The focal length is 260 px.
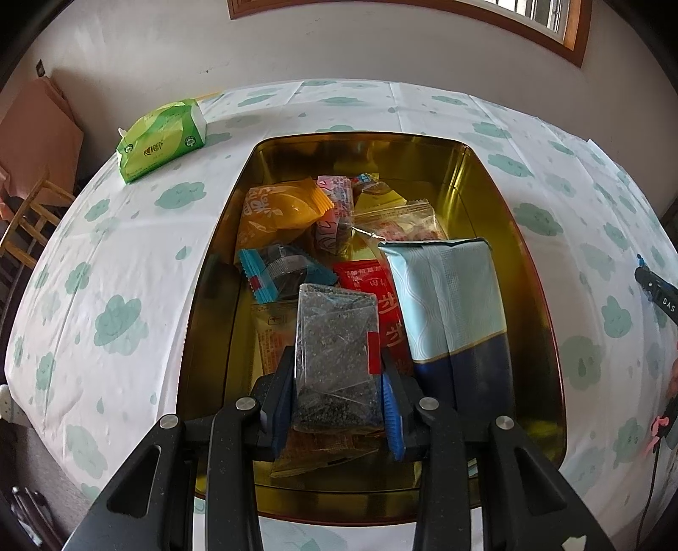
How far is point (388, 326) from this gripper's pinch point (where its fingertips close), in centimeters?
3.3

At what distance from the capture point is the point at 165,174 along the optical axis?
0.259 meters

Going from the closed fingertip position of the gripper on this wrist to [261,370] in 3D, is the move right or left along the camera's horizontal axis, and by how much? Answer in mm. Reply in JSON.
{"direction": "left", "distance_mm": 44}

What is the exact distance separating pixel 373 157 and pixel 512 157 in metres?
0.215

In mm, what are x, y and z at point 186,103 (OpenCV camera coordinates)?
(-214, -263, 255)

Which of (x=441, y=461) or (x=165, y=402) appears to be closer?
(x=441, y=461)

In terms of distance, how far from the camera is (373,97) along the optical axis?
0.334 metres

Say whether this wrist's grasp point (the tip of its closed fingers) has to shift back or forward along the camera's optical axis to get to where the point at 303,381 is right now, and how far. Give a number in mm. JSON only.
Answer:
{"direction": "back", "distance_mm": 34}

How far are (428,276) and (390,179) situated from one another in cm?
14.7

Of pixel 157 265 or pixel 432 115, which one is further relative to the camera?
pixel 432 115

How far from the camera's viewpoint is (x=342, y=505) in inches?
4.09

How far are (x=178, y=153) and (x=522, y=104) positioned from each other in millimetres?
1308

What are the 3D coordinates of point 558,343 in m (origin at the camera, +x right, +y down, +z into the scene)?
(0.165, 0.041, 0.140)

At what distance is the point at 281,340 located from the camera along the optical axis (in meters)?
0.135

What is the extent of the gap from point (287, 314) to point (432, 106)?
15.52 inches

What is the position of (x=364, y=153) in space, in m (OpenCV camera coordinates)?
(0.023, -0.111, 0.195)

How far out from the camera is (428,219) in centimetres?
15.2

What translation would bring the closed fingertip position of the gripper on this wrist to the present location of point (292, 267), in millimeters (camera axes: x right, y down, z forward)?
(-25, -47, 15)

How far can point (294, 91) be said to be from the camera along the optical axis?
36.7 cm

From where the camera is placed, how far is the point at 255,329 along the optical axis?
0.508 feet

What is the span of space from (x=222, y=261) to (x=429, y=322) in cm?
11.4

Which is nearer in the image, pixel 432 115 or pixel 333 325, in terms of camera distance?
pixel 333 325

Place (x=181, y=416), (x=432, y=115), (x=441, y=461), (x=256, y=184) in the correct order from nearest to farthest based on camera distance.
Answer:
(x=441, y=461) < (x=181, y=416) < (x=256, y=184) < (x=432, y=115)

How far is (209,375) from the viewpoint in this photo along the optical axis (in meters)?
0.119

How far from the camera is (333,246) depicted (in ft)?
0.559

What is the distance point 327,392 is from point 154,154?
14.09 inches

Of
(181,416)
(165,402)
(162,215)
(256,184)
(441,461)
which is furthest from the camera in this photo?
(162,215)
